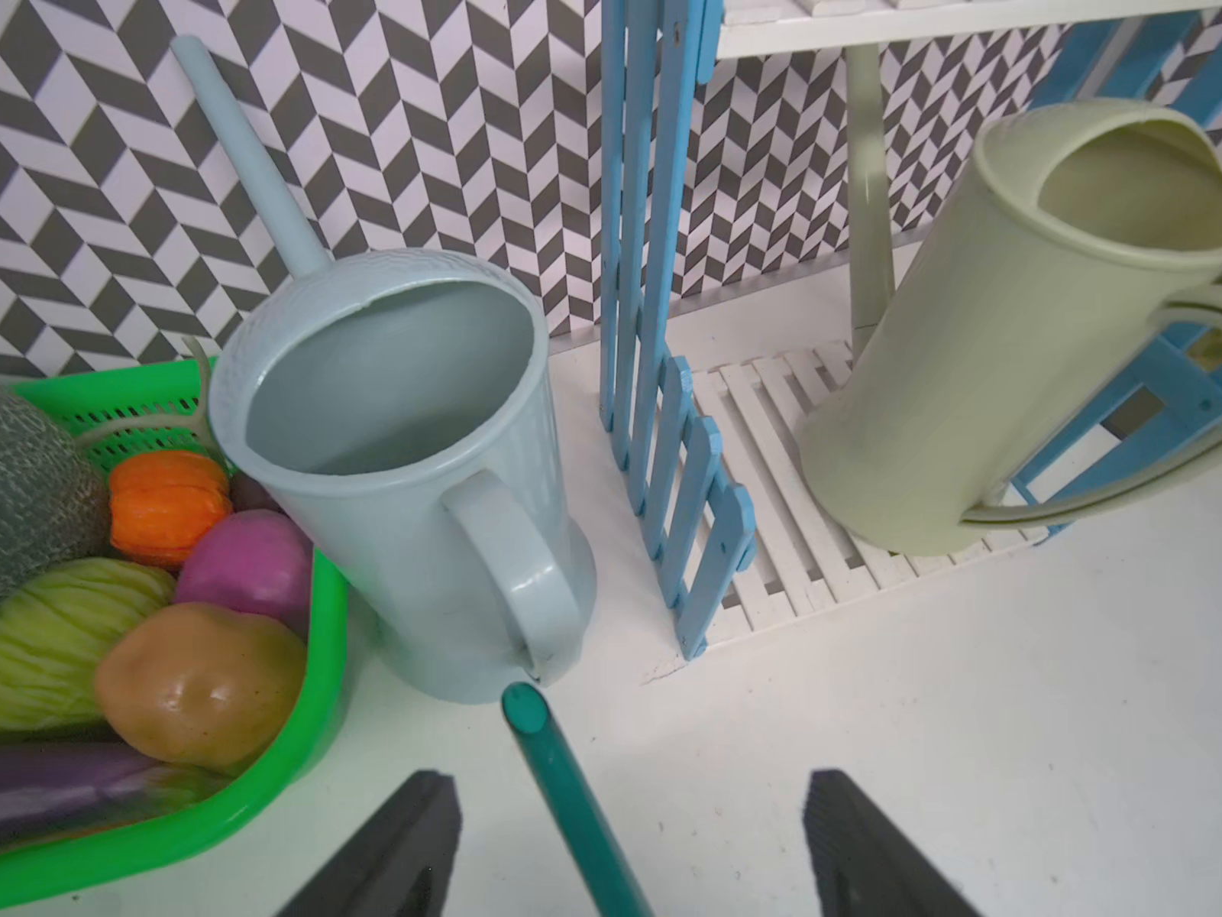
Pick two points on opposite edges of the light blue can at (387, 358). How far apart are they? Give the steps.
Actual size ≈ 11.5 cm
Endpoints: (210, 394), (546, 327)
Size in the image = √((546 − 210)² + (394 − 327)²) = 343 px
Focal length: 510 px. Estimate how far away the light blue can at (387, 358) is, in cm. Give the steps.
Distance = focal length × actual size ÷ size in the image = 510 × 11.5 ÷ 343 = 17.1 cm
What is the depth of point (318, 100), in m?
0.309
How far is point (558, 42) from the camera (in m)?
0.337
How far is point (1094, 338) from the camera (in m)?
0.228
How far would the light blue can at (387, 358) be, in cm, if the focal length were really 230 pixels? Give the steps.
Distance = focal length × actual size ÷ size in the image = 230 × 11.5 ÷ 343 = 7.7 cm
